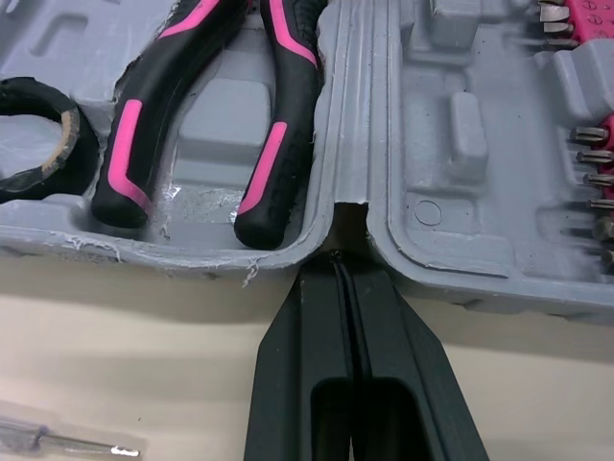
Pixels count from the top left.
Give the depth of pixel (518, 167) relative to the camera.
108 mm
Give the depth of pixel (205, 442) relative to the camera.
87 mm
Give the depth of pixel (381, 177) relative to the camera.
87 mm
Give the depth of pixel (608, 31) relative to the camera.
116 mm
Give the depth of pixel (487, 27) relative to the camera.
128 mm
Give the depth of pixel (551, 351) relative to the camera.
92 mm
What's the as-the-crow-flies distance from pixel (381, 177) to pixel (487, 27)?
85 mm
